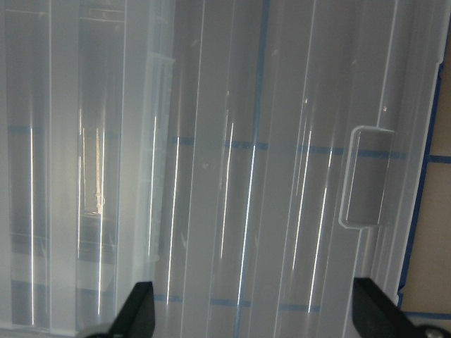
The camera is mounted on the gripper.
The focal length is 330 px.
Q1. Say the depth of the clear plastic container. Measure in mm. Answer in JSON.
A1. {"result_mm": 455}

